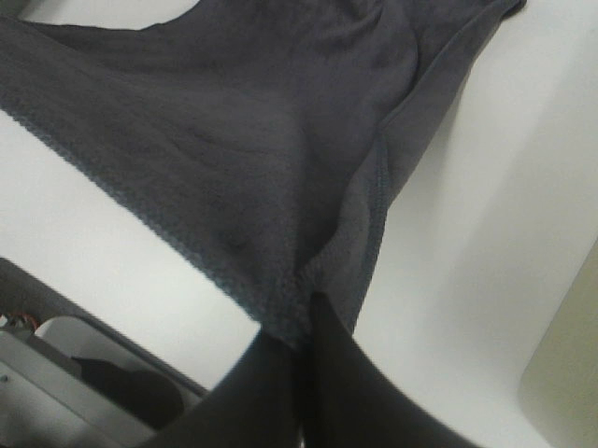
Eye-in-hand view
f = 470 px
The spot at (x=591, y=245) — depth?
16.6 inches

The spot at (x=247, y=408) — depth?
2.7 inches

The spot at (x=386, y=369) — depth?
16.8 inches

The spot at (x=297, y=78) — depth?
18.1 inches

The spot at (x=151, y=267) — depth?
17.9 inches

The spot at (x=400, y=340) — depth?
16.9 inches

